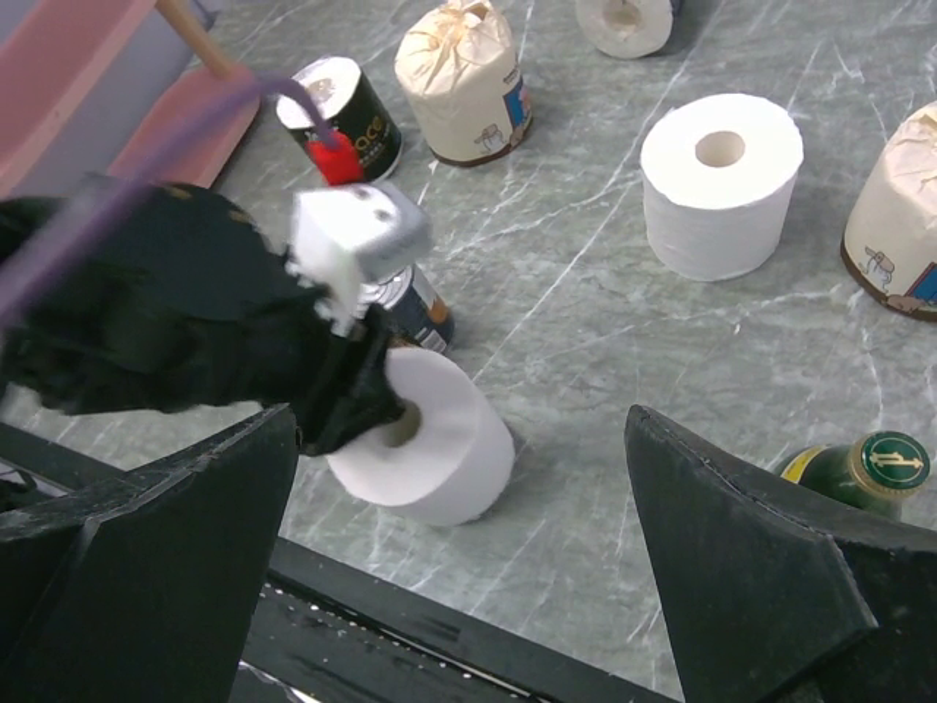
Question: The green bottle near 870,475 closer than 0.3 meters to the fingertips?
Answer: yes

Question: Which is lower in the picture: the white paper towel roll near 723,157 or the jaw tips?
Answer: The jaw tips are lower in the picture.

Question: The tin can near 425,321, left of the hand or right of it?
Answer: Left, as far as I can tell.

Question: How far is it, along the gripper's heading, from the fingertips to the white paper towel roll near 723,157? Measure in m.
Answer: It's 0.317 meters.

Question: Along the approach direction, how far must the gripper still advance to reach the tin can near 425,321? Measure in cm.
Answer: Estimated 24.9 centimeters.

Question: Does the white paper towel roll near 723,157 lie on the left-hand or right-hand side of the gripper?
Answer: The answer is right.

